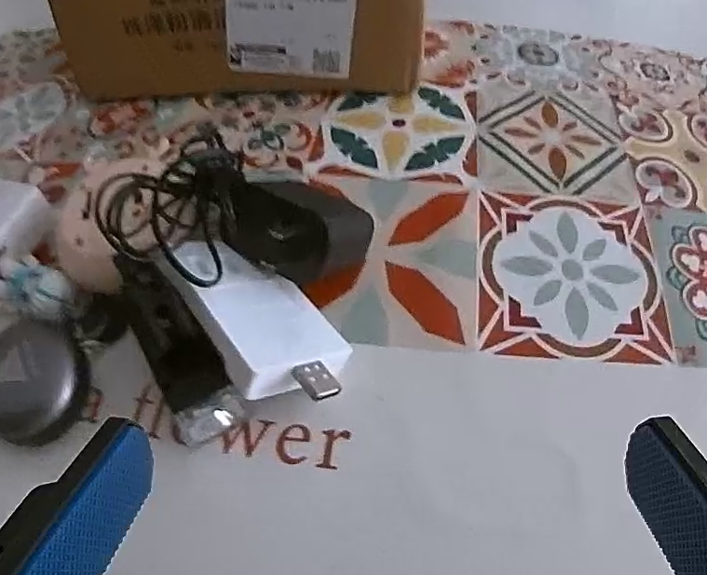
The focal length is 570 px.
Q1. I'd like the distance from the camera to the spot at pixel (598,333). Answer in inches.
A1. That's 9.2 inches.

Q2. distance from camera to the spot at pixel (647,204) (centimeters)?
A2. It's roughly 27.9 centimeters from the lens.

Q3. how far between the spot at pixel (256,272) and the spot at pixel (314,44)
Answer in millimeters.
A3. It comes to 155 millimeters.

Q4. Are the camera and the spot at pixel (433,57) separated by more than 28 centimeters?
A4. yes

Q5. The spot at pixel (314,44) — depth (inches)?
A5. The camera is 12.2 inches from the spot at pixel (314,44).

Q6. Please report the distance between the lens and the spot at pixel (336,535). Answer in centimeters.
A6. I'd say 19.1 centimeters.

